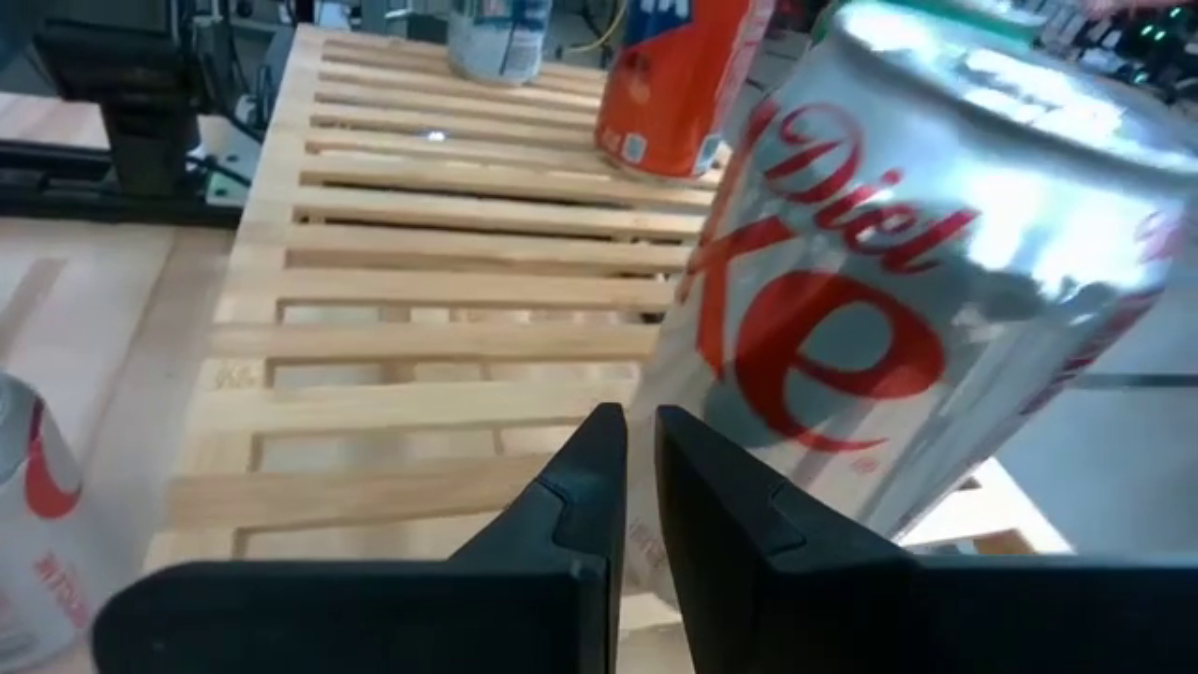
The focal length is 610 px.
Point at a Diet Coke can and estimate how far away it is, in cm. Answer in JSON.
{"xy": [942, 236], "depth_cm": 8.0}
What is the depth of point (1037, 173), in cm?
8.0
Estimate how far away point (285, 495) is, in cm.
14.3
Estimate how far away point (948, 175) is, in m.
0.081
